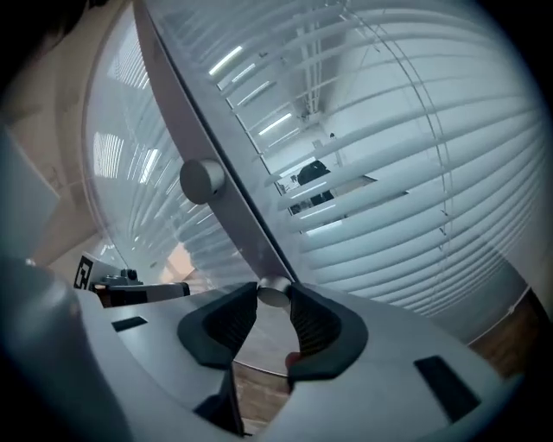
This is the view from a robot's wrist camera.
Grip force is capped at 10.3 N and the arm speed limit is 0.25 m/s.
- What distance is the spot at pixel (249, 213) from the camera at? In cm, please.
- 10.3cm
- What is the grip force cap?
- The grip force is capped at 10.3 N.
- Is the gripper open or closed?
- Partly open
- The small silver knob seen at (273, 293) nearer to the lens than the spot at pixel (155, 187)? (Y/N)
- Y
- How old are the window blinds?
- I can't tell the age of the blinds from a photo.
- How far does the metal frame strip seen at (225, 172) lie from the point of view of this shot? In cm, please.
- 9.4cm
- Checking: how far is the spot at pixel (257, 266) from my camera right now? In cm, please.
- 11.2cm
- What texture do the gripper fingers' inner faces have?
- The inner faces of the dark fingers are ridged.
